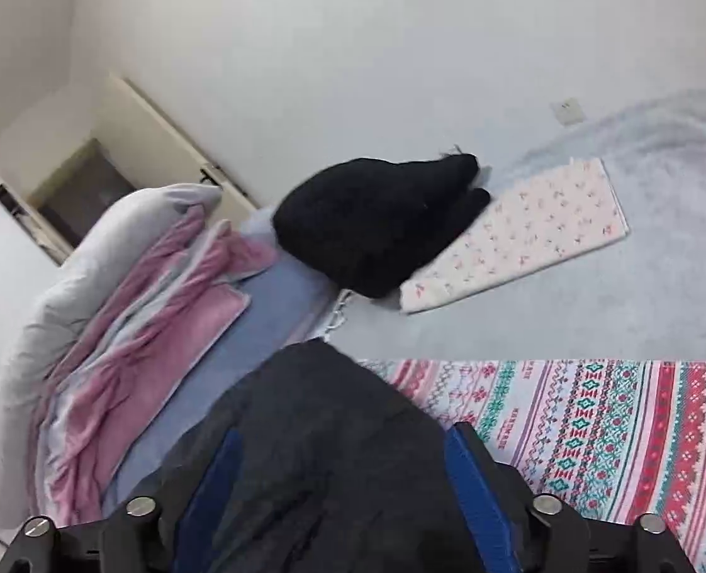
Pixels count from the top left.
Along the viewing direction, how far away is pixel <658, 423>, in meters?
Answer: 0.198 meters.
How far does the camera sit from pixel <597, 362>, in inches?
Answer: 10.9 inches.
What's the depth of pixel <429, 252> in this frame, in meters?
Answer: 0.582 meters.
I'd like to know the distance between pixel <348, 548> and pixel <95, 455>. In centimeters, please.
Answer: 62.3 centimeters.
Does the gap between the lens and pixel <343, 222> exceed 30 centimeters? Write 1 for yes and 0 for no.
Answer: 1
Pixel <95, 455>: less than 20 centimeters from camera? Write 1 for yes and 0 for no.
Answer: 0
